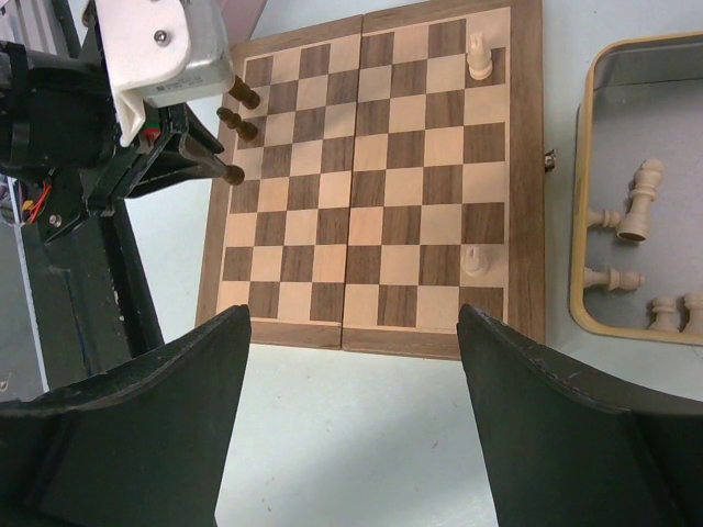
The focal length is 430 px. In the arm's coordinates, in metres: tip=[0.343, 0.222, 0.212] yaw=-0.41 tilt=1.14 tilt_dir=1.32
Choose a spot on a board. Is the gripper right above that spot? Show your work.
Board: at (389, 161)
Where the gripper would land: (432, 339)
Error right in the image ≈ -0.027 m
Error up in the image ≈ 0.138 m
Image right, in the arm's axes = (cos(yaw), sin(yaw)) = (cos(-0.41), sin(-0.41)) = (0.917, -0.399)
Image up, in the arm's axes = (-sin(yaw), cos(yaw)) = (0.399, 0.917)
Move = error right * image right + error up * image up = -0.027 * (0.917, -0.399) + 0.138 * (0.399, 0.917) = (0.030, 0.137) m
Target = tip + move = (0.343, 0.222) + (0.030, 0.137) = (0.373, 0.359) m
Distance to move = sqrt(0.030^2 + 0.137^2) = 0.140 m
Lined up (within 0.02 m)? 0.140 >= 0.02, so no
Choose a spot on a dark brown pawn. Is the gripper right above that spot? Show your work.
Dark brown pawn: at (233, 120)
Where the gripper would land: (432, 339)
Error right in the image ≈ -0.156 m
Error up in the image ≈ 0.186 m
Image right, in the arm's axes = (cos(yaw), sin(yaw)) = (cos(-0.41), sin(-0.41)) = (0.917, -0.399)
Image up, in the arm's axes = (-sin(yaw), cos(yaw)) = (0.399, 0.917)
Move = error right * image right + error up * image up = -0.156 * (0.917, -0.399) + 0.186 * (0.399, 0.917) = (-0.069, 0.233) m
Target = tip + move = (0.343, 0.222) + (-0.069, 0.233) = (0.274, 0.455) m
Distance to move = sqrt((-0.069)^2 + 0.233^2) = 0.243 m
Lined up (within 0.02 m)? 0.243 >= 0.02, so no
